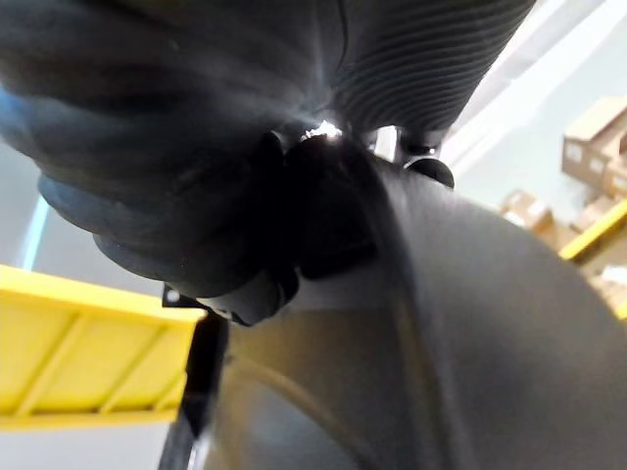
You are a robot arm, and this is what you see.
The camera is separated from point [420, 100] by 9.2 centimetres.
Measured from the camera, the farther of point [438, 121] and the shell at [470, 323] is point [438, 121].
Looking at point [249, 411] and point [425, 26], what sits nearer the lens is point [425, 26].
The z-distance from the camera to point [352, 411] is 7.0 centimetres.
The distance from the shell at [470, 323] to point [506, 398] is 1.6 centimetres.
